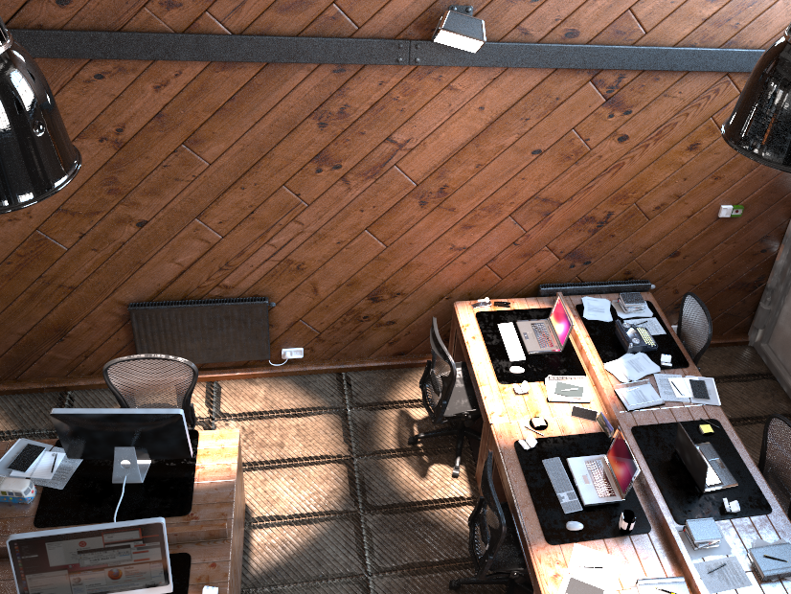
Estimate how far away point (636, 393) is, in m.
6.174
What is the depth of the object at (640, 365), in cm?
647.7
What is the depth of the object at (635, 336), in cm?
669.8
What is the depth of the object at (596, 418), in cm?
593.5
